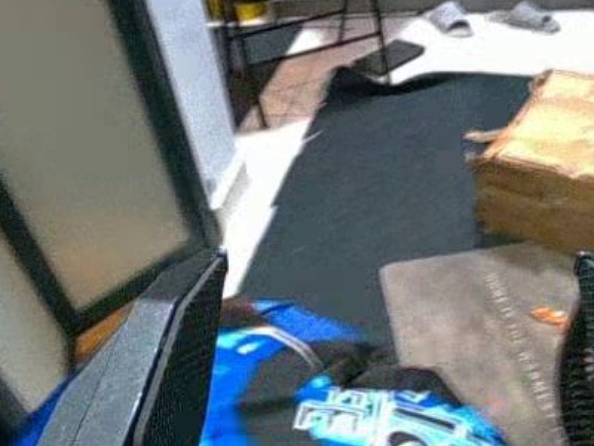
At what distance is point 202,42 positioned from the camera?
114.5 centimetres

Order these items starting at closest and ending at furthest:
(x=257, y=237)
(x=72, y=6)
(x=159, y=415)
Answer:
1. (x=159, y=415)
2. (x=72, y=6)
3. (x=257, y=237)

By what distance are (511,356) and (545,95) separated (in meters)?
0.53

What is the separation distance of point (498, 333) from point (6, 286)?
761 mm

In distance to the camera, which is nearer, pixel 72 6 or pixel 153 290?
pixel 153 290

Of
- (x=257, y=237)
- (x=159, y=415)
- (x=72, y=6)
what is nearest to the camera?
(x=159, y=415)

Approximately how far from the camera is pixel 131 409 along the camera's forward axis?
0.07 m

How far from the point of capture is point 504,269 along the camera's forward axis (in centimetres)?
107.0

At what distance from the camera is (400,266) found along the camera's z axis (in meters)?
1.12

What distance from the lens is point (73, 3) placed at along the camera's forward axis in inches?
35.19

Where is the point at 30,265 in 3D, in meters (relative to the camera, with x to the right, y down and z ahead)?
(-0.420, 0.065, 0.987)

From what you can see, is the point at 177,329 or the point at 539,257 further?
the point at 539,257

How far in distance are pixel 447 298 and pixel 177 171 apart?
54.2 cm

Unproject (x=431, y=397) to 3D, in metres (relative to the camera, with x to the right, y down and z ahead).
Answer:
(0.072, 0.093, 0.321)

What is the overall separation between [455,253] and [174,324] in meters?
1.09

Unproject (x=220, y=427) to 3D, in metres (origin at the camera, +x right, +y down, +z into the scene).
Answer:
(-0.036, 0.097, 0.295)

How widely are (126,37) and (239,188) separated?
467mm

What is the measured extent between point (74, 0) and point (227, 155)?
470mm

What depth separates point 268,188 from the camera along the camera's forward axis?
1381 millimetres

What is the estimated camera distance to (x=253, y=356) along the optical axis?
338 mm

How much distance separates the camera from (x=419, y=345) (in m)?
0.98

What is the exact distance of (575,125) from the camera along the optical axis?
1.05m

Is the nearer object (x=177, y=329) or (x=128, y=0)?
(x=177, y=329)
